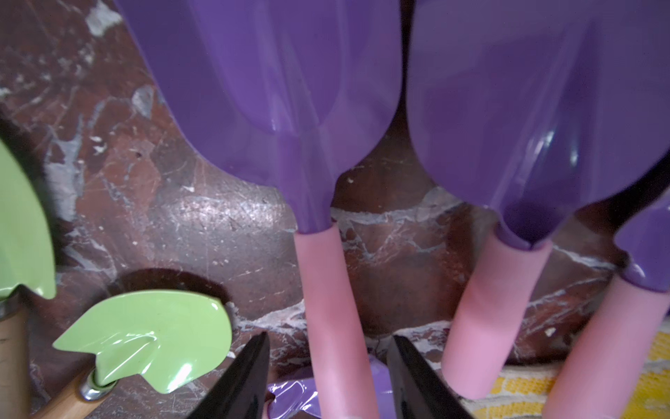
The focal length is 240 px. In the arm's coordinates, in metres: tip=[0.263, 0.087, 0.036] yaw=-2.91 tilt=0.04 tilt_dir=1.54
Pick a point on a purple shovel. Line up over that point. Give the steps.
Purple shovel: at (275, 90)
Spot straight below the gripper: (329, 344)
Error right in the picture ≈ -0.018 m
Error up in the picture ≈ 0.084 m
Picture right, in the arm's axes = (cos(yaw), sin(yaw)) = (cos(-2.91), sin(-2.91)) = (-0.973, -0.230)
Picture up, in the arm's axes = (-sin(yaw), cos(yaw)) = (0.230, -0.973)
Move = error right × picture right + error up × picture up = -0.018 × (-0.973, -0.230) + 0.084 × (0.230, -0.973) = (0.037, -0.078) m
Target = tip + move = (0.263, 0.087) + (0.037, -0.078) = (0.300, 0.009) m
Distance to move = √(0.037² + (-0.078)²) = 0.086 m
Lined up already (within 0.02 m)? 0.086 ≥ 0.02, so no
